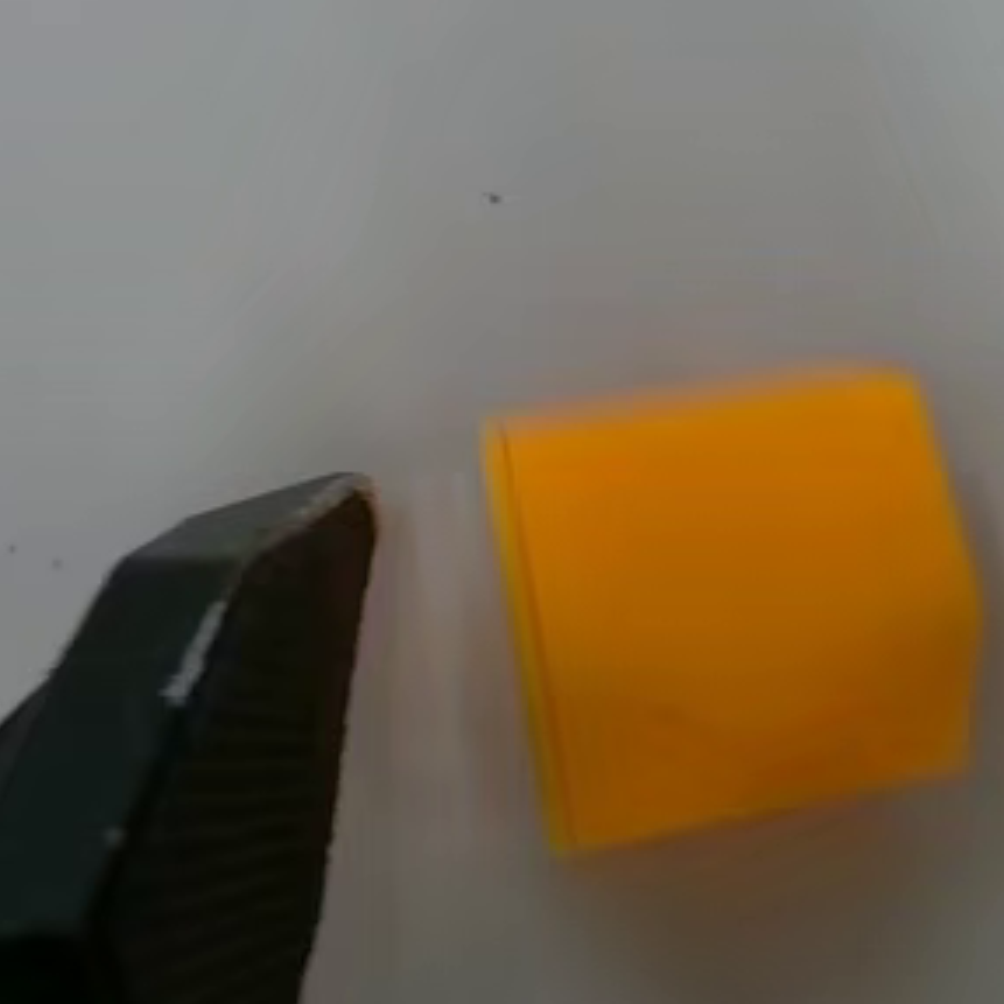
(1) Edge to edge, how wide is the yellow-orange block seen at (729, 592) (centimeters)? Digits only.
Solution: 3.2
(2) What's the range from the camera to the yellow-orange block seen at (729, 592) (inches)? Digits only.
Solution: 3.7
